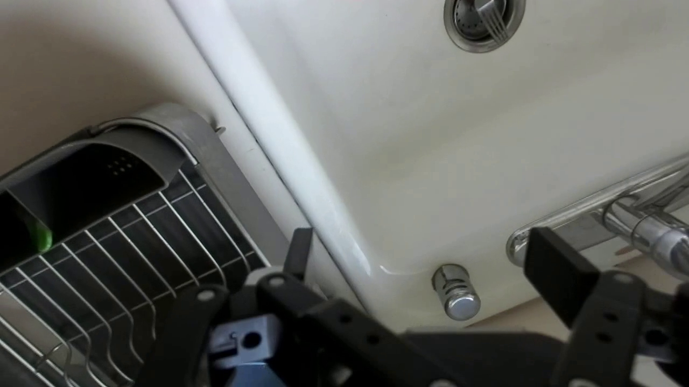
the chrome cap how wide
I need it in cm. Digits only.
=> 4.0
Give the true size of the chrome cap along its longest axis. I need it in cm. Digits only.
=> 6.6
